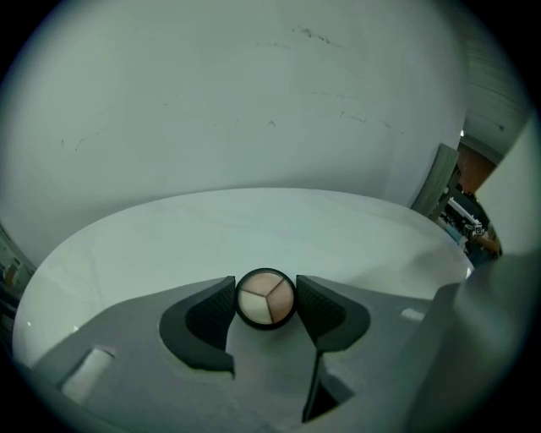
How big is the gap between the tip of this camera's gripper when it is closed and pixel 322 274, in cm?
5.8

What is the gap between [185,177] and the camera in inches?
8.77

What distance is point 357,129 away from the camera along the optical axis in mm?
241

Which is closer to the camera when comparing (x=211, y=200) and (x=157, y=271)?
(x=157, y=271)

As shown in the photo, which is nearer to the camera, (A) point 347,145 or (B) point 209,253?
(B) point 209,253

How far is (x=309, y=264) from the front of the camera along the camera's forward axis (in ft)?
0.465

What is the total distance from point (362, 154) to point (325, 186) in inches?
5.57

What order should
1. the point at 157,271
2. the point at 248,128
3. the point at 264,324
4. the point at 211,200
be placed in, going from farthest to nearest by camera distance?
the point at 211,200
the point at 248,128
the point at 157,271
the point at 264,324

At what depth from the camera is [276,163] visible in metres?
0.256

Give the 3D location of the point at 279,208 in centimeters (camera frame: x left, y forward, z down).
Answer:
(-1.6, 22.2, -1.2)

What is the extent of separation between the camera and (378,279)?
0.397 feet

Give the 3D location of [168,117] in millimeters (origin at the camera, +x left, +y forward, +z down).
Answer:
(173, 150, -166)

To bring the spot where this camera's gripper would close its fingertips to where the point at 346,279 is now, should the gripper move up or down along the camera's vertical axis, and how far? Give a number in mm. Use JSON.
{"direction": "down", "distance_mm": 21}

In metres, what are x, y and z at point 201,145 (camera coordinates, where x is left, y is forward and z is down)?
(0.124, 0.197, -0.127)

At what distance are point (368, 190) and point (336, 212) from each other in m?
0.273

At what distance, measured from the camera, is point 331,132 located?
237 millimetres

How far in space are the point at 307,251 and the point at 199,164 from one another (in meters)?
0.240

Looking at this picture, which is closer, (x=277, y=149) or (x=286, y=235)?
(x=286, y=235)

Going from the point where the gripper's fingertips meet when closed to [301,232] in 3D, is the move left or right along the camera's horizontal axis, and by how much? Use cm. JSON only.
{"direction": "right", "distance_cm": 3.7}

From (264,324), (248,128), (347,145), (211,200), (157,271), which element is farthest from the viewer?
(347,145)

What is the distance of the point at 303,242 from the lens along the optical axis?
0.549 ft

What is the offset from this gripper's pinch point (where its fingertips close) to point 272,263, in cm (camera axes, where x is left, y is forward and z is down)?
(0.5, 3.2, 0.2)

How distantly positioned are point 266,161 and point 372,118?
30.4 cm

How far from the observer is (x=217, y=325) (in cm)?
6.4

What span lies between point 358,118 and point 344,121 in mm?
48

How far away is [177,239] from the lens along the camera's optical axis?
157mm

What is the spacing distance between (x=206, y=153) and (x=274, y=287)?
0.241 metres
